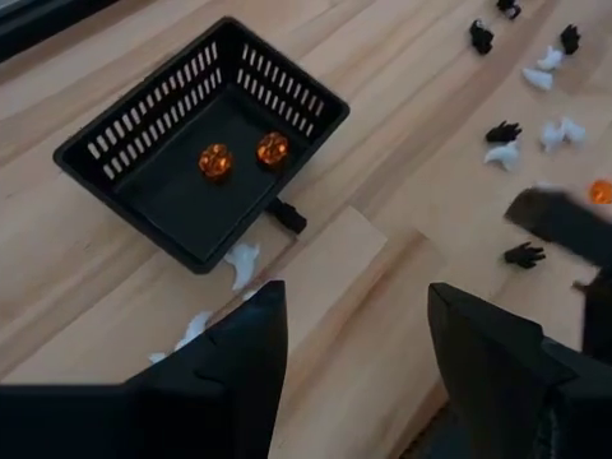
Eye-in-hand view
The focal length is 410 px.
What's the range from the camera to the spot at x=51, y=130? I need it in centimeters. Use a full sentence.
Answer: Measured from the camera, the spot at x=51, y=130 is 30.3 cm away.
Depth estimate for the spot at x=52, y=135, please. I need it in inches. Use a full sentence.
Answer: The distance from the camera to the spot at x=52, y=135 is 11.9 in.
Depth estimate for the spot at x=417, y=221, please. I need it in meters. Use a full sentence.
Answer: The range from the camera to the spot at x=417, y=221 is 0.334 m.
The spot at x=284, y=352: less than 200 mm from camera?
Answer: yes
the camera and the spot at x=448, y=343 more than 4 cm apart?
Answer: yes
